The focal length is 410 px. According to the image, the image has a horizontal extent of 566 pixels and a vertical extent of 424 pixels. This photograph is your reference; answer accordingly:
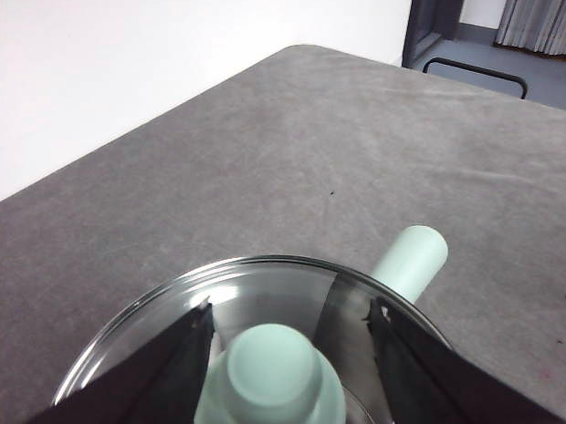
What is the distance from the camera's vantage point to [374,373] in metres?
0.200

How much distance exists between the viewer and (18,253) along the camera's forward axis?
39.9 centimetres

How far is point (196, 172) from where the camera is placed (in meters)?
0.494

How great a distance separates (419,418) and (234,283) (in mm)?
131

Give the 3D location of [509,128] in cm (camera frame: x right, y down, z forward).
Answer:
(31.6, -11.7, 57.4)

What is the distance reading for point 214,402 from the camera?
127mm

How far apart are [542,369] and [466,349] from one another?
5.6cm

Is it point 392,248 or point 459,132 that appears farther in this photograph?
point 459,132

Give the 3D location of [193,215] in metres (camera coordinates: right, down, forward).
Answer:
(-0.094, 0.004, 0.440)

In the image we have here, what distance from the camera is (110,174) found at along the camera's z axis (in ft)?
1.607

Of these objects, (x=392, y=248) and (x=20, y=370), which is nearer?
(x=392, y=248)

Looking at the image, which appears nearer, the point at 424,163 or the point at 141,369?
the point at 141,369

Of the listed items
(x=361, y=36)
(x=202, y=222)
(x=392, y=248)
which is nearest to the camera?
(x=392, y=248)

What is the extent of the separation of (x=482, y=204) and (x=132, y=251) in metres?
0.371

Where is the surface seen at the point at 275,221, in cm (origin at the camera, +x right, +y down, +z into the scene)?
(-0.8, 1.0, 43.5)

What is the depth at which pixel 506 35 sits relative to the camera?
2729 millimetres

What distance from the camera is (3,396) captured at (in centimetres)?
29.9

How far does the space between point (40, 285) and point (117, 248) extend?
0.229 ft

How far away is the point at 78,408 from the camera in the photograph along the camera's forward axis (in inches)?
2.88

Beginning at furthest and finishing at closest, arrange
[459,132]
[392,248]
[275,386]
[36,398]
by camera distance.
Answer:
[459,132] → [36,398] → [392,248] → [275,386]

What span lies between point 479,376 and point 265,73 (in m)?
0.677

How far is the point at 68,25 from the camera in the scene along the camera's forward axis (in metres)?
0.444

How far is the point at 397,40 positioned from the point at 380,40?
5.98 inches
